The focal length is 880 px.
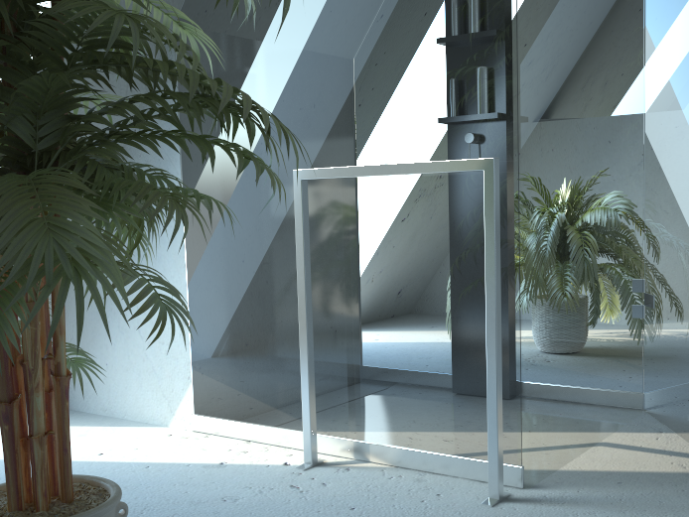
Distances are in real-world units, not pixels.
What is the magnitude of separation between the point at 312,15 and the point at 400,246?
28.7 inches

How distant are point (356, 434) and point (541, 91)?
58.1 inches

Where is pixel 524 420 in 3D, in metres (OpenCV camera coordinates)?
(0.62, 0.56, 3.02)

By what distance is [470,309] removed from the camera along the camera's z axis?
235 cm

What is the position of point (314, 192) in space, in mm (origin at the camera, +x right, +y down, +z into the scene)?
(-90, -197, 2630)

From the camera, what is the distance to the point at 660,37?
2855 mm

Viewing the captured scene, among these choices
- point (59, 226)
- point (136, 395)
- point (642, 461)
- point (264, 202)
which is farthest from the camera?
point (136, 395)

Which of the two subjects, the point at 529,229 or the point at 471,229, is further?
the point at 529,229

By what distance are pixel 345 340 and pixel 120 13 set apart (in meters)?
1.56

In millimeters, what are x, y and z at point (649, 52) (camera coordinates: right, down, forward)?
(1025, -692, 2966)

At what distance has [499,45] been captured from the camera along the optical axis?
7.37ft

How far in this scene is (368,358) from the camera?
2.55m

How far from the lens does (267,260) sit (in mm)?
2760

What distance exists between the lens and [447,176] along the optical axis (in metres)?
2.36

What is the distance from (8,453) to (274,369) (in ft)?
4.34

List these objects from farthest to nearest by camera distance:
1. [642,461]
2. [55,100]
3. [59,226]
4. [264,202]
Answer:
[264,202] > [642,461] > [55,100] > [59,226]

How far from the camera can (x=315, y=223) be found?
2.64 metres

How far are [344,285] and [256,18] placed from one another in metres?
0.86

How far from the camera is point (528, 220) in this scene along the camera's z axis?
3310 mm

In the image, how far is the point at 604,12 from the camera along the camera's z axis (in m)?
3.09

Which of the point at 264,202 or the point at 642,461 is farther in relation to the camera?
the point at 264,202

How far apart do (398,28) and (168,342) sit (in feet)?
4.43

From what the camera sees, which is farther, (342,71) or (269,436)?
(269,436)
